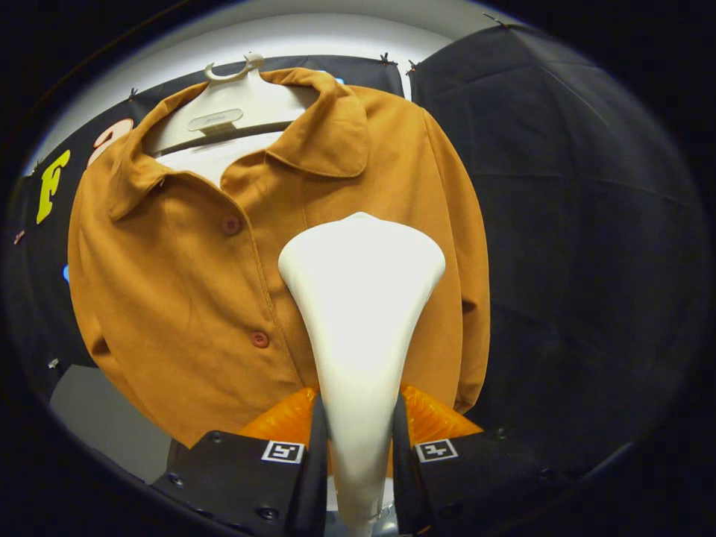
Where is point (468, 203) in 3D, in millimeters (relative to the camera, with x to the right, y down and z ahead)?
(109, -74, 217)

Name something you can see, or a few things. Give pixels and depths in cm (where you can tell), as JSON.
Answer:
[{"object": "shirt", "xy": [176, 283], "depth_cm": 15.7}, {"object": "garment steamer", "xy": [359, 297]}, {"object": "booth wall", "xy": [587, 224]}, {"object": "pale hanger", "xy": [229, 98]}]

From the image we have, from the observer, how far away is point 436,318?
0.214 meters

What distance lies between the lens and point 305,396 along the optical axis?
4.53 inches

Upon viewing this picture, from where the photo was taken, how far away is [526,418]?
16.90 inches

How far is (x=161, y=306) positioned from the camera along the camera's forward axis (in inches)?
5.73

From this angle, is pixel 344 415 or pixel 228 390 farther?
pixel 228 390

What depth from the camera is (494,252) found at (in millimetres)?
610

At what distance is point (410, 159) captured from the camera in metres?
0.187

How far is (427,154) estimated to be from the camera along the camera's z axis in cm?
20.0

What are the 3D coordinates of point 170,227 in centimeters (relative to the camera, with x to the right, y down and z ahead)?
(-14.4, -3.8, 14.5)

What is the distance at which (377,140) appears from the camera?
0.177 meters

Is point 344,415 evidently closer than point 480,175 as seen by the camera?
Yes

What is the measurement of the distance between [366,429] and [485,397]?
74.4 centimetres

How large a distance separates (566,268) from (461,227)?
1.368 ft

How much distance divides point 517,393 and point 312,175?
753 millimetres

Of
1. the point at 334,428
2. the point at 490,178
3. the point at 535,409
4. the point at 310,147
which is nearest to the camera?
the point at 334,428
